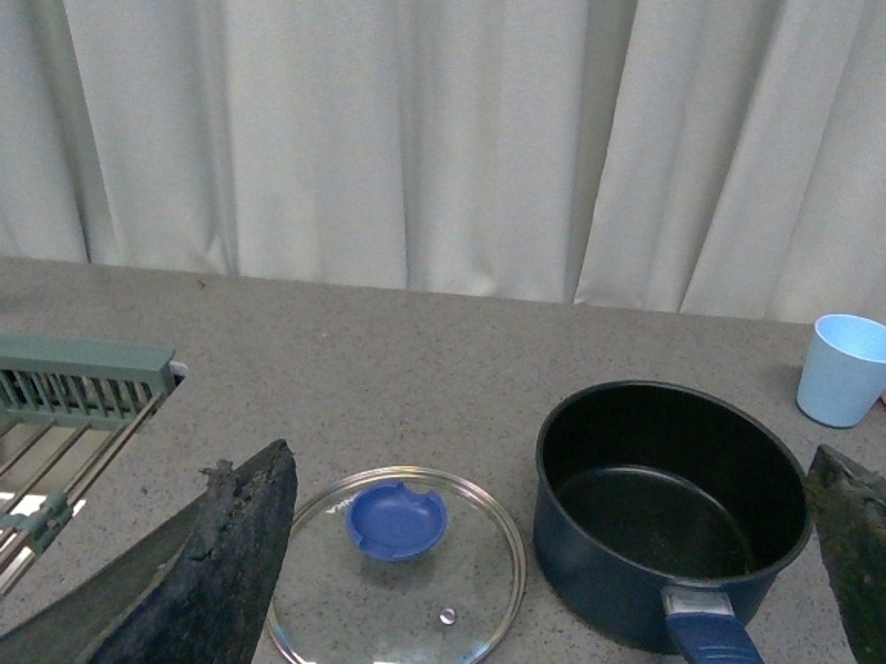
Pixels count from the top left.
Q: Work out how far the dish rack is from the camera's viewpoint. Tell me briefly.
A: Depth: 24.4 in.
